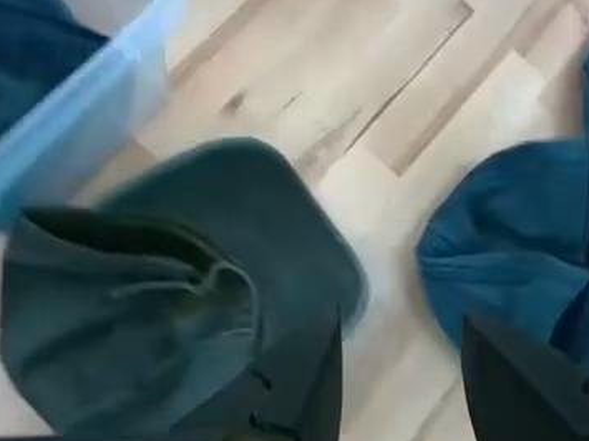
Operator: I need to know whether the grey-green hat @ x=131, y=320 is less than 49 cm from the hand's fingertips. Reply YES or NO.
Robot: YES.
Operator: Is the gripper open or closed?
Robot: It is open.
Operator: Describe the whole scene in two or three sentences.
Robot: A grey-green fabric hat with a cord lies on a light wooden surface, with a blue fabric item that looks like another hat to the right. At the upper left are a pale blue, translucent-looking strip and some dark blue fabric. Dark gripper fingers reach in from the bottom edge.
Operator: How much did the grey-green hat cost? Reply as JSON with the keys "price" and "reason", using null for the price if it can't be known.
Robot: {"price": null, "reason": "The photo can't show what the hat cost, and no price tag is visible."}
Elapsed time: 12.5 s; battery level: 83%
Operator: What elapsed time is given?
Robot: 12.5 s
